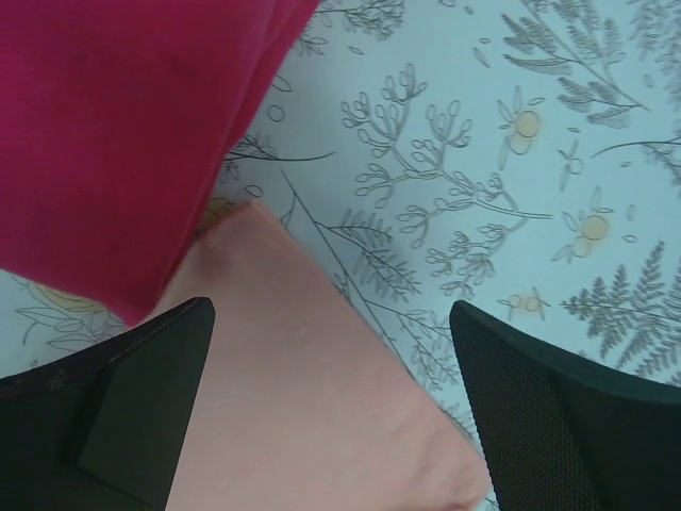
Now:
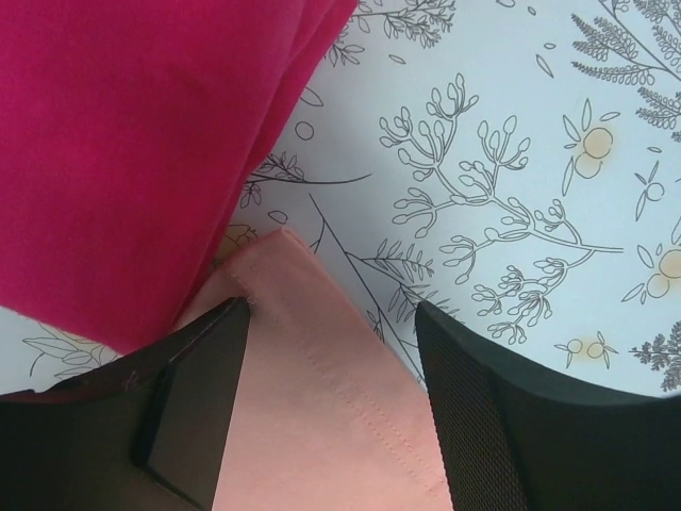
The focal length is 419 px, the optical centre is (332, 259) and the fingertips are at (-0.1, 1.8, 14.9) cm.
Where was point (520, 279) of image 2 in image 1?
[467, 243]
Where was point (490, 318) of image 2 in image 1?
[442, 278]
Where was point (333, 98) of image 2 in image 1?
[301, 84]
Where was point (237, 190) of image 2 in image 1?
[216, 169]
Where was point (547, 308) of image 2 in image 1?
[490, 268]
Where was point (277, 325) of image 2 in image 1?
[252, 290]
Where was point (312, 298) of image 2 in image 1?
[285, 264]
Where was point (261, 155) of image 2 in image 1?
[237, 137]
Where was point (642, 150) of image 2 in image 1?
[563, 130]
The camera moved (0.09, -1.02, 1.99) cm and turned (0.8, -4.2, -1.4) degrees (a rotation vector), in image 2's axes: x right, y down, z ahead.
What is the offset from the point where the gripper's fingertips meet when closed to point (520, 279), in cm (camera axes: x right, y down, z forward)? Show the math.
Match in image 1: (467, 243)
Lens distortion: small
Corrected for the turn = (467, 243) rotated by (-0.8, 4.2, 1.4) degrees = (502, 252)
Shift in y = 252 - 279 = -27 px
Pixels from centre = 252 - 259 = -7 px
Depth = (focal length * move down - pixels from centre * move ahead) / shift = (419 * (-1.02) - (-7) * 1.99) / (-27) = (-427.38 - (-13.93)) / (-27) = -413.45 / (-27) = 15.3 cm
Right of the camera = (x - centre x) * depth / focal length = (520 - 332) * 15.3 / 419 = 6.9 cm
Down from the camera = (y - centre y) * depth / focal length = (279 - 259) * 15.3 / 419 = 0.7 cm
Offset = (right, down, depth) - fingertips = (6.9, 0.7, 15.3) - (-0.1, 1.8, 14.9) = (7.0, -1.1, 0.4) cm
If I closed now, would that point be between the fingertips? no
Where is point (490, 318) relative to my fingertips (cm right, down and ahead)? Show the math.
Match in image 1: (442, 278)
Lens distortion: small
Corrected for the turn = (442, 278) rotated by (-0.8, 4.2, 1.4) degrees = (475, 287)
Shift in y = 287 - 318 = -31 px
Pixels from centre = 287 - 259 = 28 px
Depth = (focal length * move down - pixels from centre * move ahead) / shift = (419 * (-1.02) - 28 * 1.99) / (-31) = (-427.38 - 55.72) / (-31) = -483.1 / (-31) = 15.6 cm
Right of the camera = (x - centre x) * depth / focal length = (490 - 332) * 15.6 / 419 = 5.9 cm
Down from the camera = (y - centre y) * depth / focal length = (318 - 259) * 15.6 / 419 = 2.2 cm
Offset = (right, down, depth) - fingertips = (5.9, 2.2, 15.6) - (-0.1, 1.8, 14.9) = (6.0, 0.4, 0.7) cm
If I closed now, would that point be between the fingertips? no
